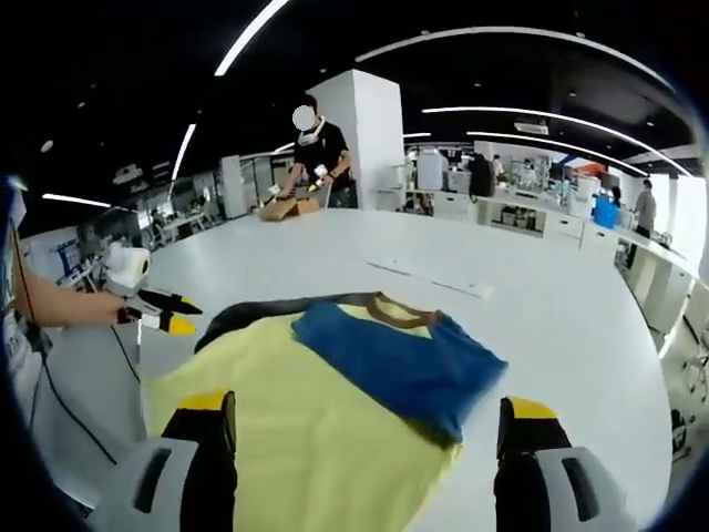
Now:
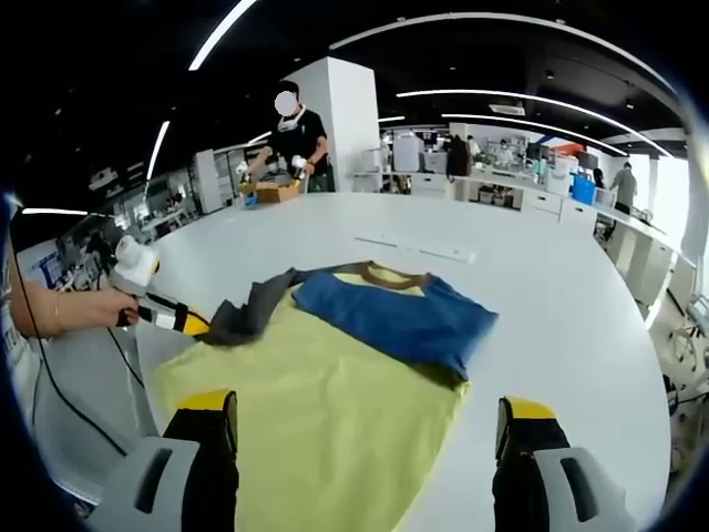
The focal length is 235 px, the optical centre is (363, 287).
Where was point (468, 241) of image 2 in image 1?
[485, 272]
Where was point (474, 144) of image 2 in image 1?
[498, 163]
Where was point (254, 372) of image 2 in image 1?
[243, 404]
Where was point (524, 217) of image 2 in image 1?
[545, 244]
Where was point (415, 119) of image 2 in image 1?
[441, 135]
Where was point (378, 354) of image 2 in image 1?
[371, 401]
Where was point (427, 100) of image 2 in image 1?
[451, 116]
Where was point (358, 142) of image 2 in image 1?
[382, 157]
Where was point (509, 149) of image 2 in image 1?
[532, 168]
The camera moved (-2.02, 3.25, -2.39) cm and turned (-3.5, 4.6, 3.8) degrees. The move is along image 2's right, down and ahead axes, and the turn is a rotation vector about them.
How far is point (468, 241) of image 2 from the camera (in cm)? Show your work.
In image 1: (485, 272)
Lens distortion: too large to triangulate
Estimated depth ≈ 54.3 cm
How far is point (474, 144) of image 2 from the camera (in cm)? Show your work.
In image 1: (498, 163)
Lens distortion: too large to triangulate
Estimated depth ≈ 457.7 cm
